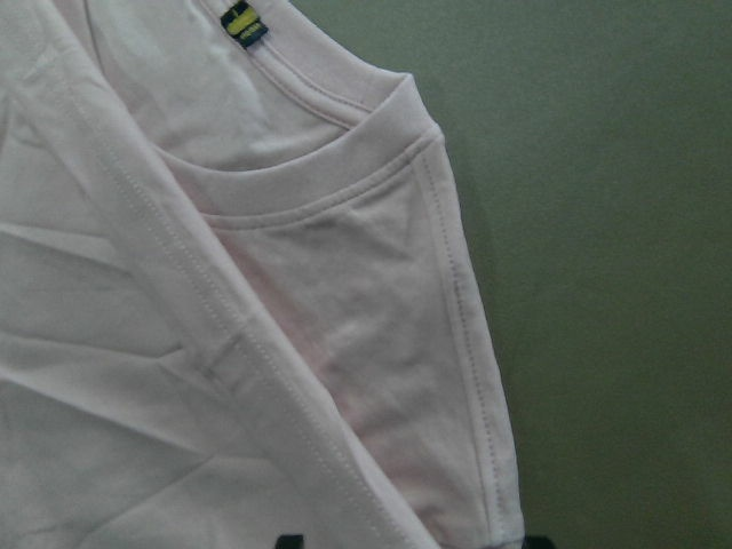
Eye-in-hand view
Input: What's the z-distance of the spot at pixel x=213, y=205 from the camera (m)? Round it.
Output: 0.19
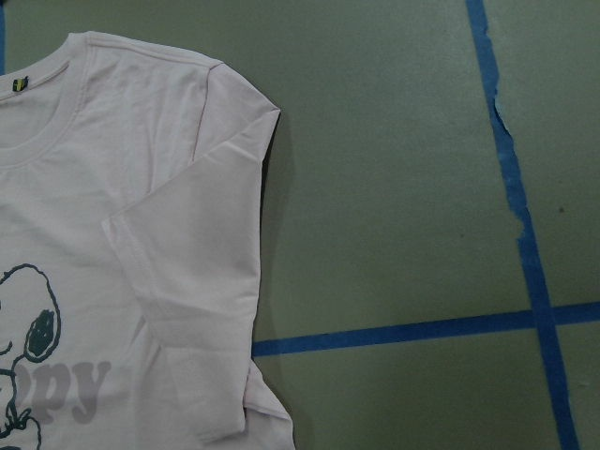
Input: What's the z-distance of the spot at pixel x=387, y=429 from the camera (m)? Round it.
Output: 0.26
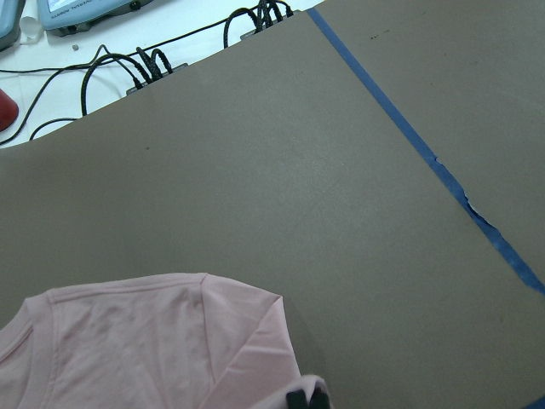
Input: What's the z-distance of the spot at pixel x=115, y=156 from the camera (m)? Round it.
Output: 0.38
